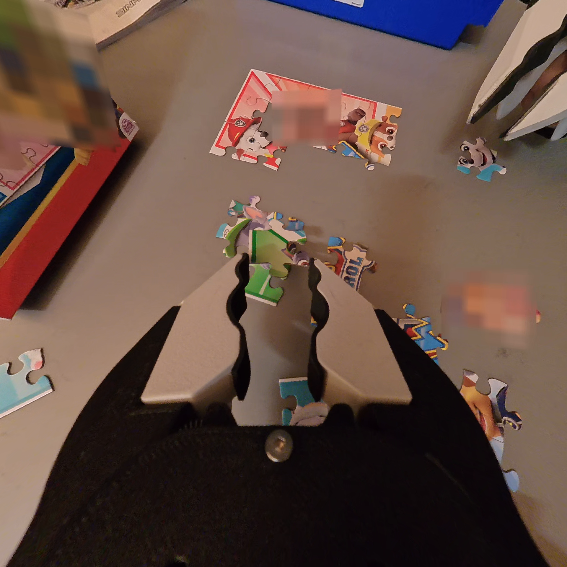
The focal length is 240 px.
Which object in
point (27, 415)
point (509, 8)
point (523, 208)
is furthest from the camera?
point (509, 8)

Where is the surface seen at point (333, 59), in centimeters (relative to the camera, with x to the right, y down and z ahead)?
(5.5, -24.9, 26.4)

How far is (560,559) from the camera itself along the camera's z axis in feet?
0.48

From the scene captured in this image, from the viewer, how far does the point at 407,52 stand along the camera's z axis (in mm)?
271

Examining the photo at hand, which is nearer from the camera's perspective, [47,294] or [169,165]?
[47,294]

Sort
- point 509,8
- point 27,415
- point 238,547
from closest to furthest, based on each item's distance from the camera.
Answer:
point 238,547, point 27,415, point 509,8

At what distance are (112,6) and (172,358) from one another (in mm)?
414

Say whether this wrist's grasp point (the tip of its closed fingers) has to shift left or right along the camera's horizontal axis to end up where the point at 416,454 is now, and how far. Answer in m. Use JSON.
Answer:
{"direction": "right", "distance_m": 0.028}

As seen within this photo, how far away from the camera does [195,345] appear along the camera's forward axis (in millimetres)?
78

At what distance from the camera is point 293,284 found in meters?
0.19

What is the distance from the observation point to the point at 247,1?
11.28 inches

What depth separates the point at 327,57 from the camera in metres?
0.26

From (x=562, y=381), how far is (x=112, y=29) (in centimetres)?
53.0

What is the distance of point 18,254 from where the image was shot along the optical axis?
0.16 m

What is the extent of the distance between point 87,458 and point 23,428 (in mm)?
177

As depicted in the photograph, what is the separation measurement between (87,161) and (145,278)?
0.320 ft

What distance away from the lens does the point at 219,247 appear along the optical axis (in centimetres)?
19.8

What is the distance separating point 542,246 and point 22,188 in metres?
0.40

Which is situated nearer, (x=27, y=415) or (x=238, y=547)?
(x=238, y=547)

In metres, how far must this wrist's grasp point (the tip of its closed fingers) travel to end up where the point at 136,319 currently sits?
0.12

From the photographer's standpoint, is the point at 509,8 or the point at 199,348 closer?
the point at 199,348

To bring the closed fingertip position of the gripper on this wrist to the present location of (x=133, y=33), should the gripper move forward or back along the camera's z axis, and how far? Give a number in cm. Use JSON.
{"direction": "forward", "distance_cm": 11.2}

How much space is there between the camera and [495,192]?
0.727ft

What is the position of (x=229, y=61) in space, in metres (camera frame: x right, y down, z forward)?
(-0.058, -0.241, 0.258)

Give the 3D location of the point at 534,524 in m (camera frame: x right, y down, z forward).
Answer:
(0.159, 0.153, 0.151)

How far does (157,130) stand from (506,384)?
1.198ft

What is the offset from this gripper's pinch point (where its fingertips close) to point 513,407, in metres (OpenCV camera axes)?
(0.164, 0.103, 0.018)
